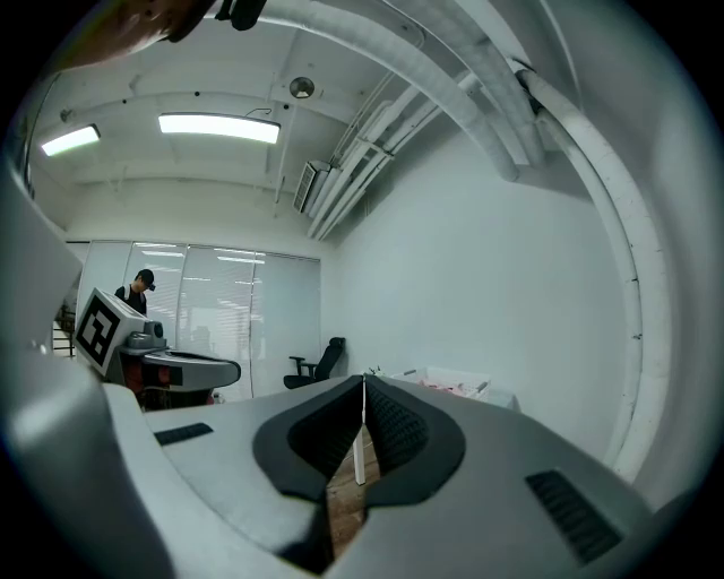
basket position in the image: (454, 382)
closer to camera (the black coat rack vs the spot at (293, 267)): Not in view.
